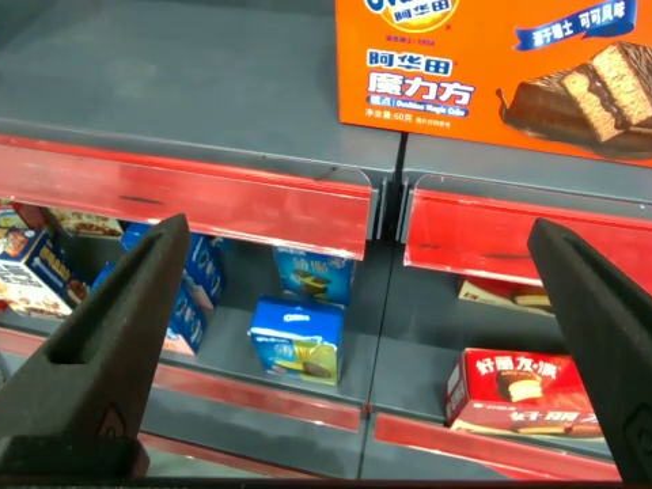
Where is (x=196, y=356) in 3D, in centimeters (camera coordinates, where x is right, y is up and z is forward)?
(-17.0, -14.6, 58.2)

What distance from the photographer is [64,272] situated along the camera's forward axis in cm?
58.3

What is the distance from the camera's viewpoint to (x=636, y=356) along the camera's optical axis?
7.9cm

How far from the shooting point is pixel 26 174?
0.26 metres

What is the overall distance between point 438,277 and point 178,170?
1.545 feet

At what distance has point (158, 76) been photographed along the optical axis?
276 mm

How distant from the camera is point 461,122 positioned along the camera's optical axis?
22.1 cm

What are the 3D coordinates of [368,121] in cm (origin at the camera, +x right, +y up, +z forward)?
(2.2, 6.6, 23.7)

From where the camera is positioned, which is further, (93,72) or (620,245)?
(93,72)

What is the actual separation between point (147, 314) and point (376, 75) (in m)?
0.17

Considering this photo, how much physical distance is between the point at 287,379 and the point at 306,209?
38.2 cm

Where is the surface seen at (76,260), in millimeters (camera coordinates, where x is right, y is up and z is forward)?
(-372, -23, 664)

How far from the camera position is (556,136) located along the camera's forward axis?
8.38 inches

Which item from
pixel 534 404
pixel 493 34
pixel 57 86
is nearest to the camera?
pixel 493 34

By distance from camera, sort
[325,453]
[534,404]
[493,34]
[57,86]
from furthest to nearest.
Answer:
[325,453] → [534,404] → [57,86] → [493,34]

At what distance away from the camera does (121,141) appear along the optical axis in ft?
0.81

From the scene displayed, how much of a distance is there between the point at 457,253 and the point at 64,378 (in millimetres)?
188

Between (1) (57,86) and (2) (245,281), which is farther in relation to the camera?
(2) (245,281)

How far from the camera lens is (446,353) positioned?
1.892 feet

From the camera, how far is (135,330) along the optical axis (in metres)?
0.09

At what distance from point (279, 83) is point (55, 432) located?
0.24m

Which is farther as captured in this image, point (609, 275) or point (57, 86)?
point (57, 86)

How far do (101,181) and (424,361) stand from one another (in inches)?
17.74
